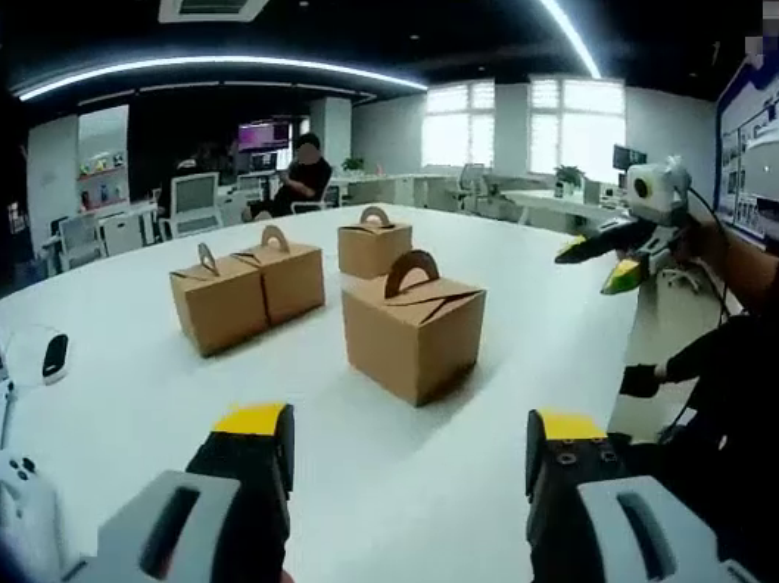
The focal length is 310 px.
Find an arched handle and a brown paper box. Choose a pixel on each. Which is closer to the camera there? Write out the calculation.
Arched handle: pixel (270, 233), depth ≈ 39.7 cm
Brown paper box: pixel (414, 333), depth ≈ 22.5 cm
Compare the depths: 22.5 < 39.7
Closer to the camera: brown paper box
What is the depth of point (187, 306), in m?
0.269
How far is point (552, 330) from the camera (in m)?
0.365
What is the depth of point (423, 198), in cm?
513.9
